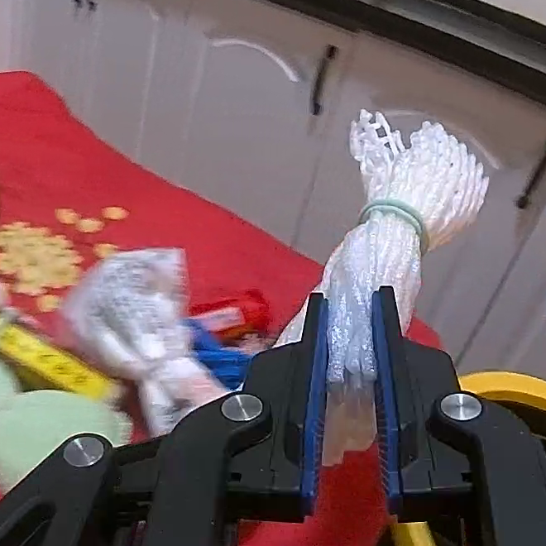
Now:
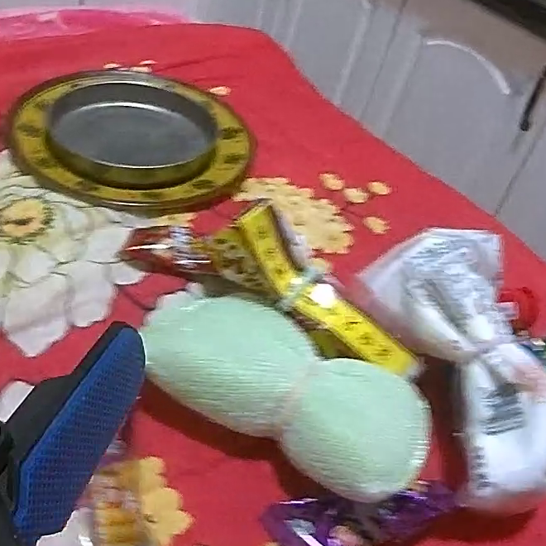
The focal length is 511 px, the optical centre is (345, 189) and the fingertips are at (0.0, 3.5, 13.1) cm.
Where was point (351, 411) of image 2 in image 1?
[28, 439]
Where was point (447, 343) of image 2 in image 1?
[124, 364]
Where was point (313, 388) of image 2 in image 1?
[1, 421]
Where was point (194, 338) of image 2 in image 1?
out of view
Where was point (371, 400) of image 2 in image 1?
[49, 427]
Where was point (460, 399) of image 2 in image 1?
[144, 417]
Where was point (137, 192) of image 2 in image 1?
out of view
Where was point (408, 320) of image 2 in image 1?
[96, 346]
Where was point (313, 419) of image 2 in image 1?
out of view
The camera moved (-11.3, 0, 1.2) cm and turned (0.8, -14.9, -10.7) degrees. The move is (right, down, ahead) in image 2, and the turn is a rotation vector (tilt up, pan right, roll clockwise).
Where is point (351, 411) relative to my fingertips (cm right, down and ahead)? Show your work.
Match in image 1: (28, 439)
Lens distortion: too large to triangulate
Depth ≈ 19.5 cm
Right of the camera ≈ 0.2 cm
Down from the camera ≈ 9.1 cm
Offset = (right, down, depth) − fingertips = (0.2, 9.1, 19.5) − (0.0, 3.5, 13.1) = (0.2, 5.6, 6.4) cm
Would the fingertips close on that exact spot? no
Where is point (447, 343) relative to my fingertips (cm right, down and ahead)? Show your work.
Match in image 1: (124, 364)
Lens distortion: too large to triangulate
Depth ≈ 23.8 cm
Right of the camera ≈ 5.0 cm
Down from the camera ≈ 7.5 cm
Offset = (right, down, depth) − fingertips = (5.0, 7.5, 23.8) − (0.0, 3.5, 13.1) = (5.0, 4.0, 10.7) cm
Would the fingertips close on that exact spot? no
